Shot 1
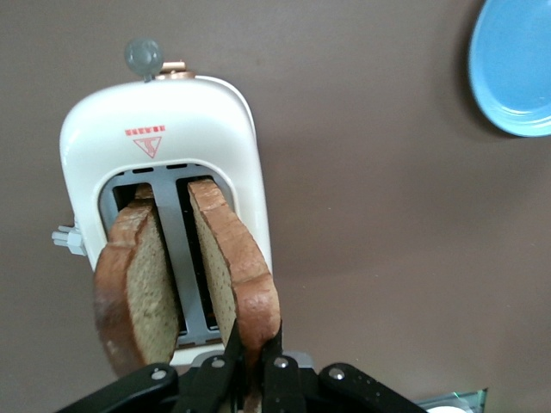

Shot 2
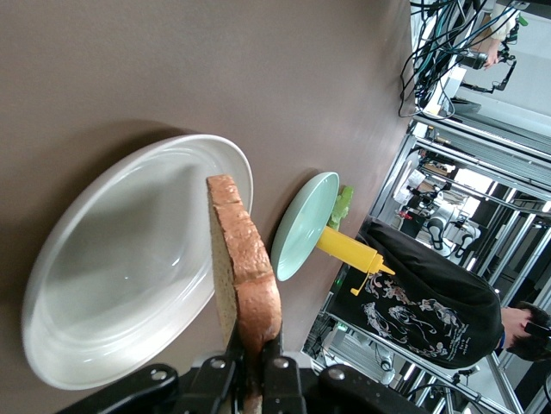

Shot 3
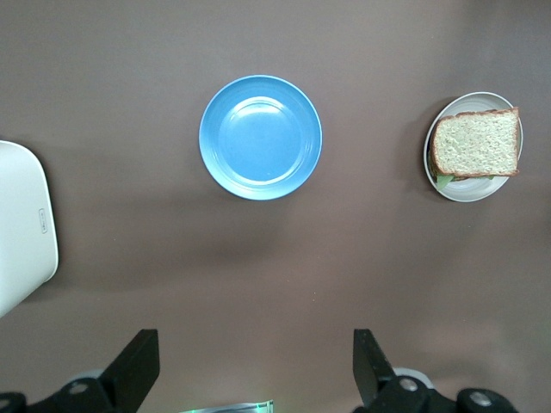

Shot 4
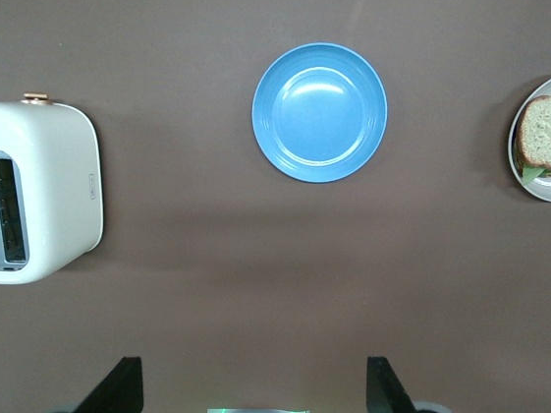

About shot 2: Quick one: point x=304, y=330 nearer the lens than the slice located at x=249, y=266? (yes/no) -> No.
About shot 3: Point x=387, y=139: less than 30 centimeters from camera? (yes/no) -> No.
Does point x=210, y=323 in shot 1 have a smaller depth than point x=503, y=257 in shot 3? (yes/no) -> Yes.
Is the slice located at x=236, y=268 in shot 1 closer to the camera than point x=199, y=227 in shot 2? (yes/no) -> Yes.
